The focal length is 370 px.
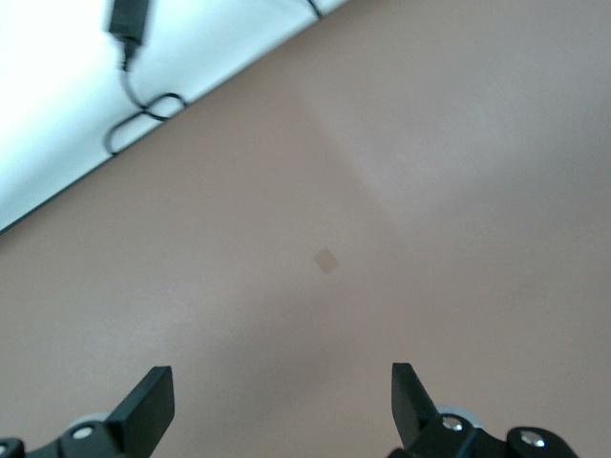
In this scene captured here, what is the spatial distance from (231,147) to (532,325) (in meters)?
0.454

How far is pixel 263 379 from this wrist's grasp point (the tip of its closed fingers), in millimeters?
369

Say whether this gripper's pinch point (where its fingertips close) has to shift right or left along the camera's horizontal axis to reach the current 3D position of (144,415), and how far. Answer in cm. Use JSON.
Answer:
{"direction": "left", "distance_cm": 4.5}

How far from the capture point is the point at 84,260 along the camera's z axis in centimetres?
52.4

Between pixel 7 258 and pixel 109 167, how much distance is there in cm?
20.7

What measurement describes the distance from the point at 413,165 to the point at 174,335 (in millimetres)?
398

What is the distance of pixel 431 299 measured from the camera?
1.569 feet

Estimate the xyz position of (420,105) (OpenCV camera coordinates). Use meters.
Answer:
(0.143, -0.164, 0.472)

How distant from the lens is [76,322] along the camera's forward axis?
0.528m

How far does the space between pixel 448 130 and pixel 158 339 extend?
48.0 centimetres

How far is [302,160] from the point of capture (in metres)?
0.489

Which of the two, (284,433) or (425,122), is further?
(284,433)

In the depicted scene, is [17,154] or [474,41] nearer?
[474,41]

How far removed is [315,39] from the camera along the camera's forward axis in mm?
482

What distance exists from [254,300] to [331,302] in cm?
10.5

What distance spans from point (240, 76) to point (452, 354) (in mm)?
462

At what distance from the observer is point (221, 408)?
51.0 centimetres

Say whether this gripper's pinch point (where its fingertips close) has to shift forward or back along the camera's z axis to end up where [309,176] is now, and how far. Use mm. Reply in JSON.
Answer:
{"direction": "forward", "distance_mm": 324}

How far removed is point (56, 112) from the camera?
1.623 ft

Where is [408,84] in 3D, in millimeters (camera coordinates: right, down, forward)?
(128, -191, 472)

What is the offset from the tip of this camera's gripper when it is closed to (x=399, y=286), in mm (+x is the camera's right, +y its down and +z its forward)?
(129, 8, 318)

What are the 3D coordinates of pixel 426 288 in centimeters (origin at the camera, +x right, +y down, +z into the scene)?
(15.3, 7.2, 47.9)

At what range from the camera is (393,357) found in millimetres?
485

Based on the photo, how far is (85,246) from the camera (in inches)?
20.60
